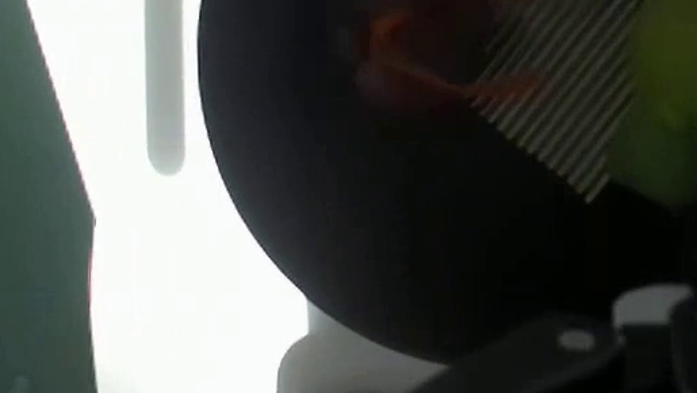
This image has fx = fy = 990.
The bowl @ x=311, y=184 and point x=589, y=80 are 85 millimeters apart.
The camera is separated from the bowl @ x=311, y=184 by 284 millimeters.
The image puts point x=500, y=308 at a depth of 271 millimeters.
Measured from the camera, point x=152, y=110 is 392 millimeters away.
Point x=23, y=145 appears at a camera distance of 1399 millimeters.
